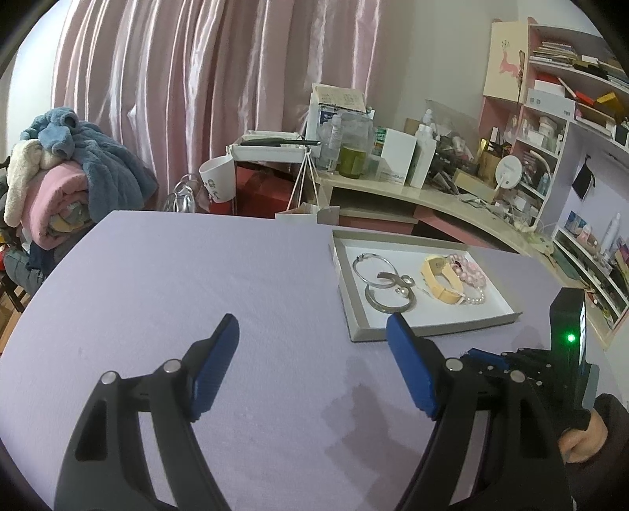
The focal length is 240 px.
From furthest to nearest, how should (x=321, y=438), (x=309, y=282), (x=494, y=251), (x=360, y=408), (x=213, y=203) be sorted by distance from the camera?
(x=213, y=203)
(x=494, y=251)
(x=309, y=282)
(x=360, y=408)
(x=321, y=438)

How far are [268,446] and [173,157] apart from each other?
1.060 metres

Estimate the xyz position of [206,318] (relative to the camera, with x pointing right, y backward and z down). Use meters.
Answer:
(-0.115, -0.236, 0.067)

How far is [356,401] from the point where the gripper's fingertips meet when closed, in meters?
0.117

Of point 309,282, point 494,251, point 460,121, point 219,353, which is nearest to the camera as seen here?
point 219,353

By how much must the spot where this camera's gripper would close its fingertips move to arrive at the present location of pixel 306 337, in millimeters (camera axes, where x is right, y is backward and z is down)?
(-8, -109, 48)

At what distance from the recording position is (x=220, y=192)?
574 mm

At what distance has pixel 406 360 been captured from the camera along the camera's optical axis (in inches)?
3.45

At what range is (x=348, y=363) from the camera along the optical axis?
219mm

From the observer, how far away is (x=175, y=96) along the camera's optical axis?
2.253ft

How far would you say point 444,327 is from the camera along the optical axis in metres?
0.244

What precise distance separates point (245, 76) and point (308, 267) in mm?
891

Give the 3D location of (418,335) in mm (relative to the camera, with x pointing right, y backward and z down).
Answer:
(120, -247, 90)

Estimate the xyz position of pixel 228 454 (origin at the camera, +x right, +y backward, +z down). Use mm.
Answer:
(-65, -130, 153)

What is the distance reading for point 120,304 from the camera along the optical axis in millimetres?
220

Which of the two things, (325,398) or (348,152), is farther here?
(348,152)

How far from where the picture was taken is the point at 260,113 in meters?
0.815

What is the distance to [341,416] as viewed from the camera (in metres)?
0.173

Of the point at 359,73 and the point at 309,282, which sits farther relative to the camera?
the point at 359,73

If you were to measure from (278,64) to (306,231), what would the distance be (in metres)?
0.765

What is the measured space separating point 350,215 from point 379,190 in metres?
0.127

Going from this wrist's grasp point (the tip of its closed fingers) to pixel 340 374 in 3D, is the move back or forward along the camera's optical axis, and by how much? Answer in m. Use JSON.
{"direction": "forward", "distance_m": 0.079}

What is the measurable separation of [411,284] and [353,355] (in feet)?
0.509

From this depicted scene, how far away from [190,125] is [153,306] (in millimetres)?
846

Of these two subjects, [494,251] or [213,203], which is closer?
[494,251]

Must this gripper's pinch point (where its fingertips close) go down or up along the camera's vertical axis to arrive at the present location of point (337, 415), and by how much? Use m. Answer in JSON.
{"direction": "down", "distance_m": 0.101}

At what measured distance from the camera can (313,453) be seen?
0.469 ft
